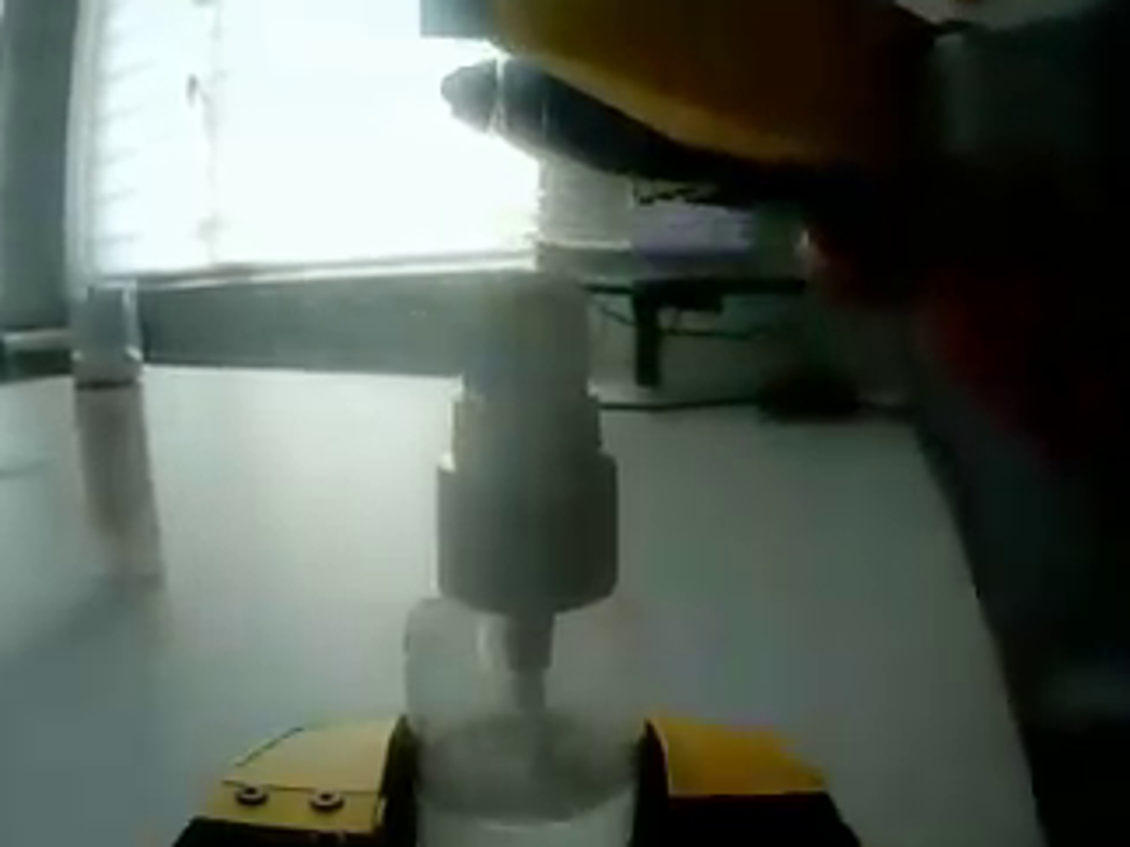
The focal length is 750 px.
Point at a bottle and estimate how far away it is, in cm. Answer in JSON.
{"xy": [523, 656], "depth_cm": 8.6}
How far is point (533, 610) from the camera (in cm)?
8.5
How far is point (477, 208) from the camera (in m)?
1.43
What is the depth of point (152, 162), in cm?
184.7
